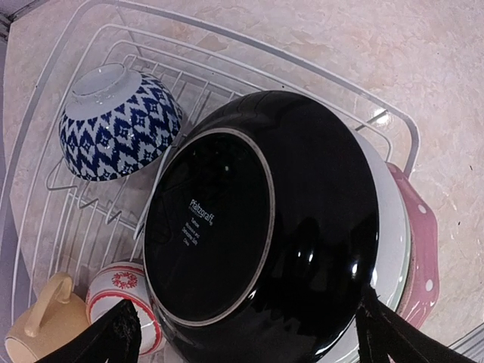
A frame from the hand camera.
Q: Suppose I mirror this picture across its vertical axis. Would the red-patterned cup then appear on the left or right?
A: Right.
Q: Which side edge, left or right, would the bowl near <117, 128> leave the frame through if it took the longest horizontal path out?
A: Right.
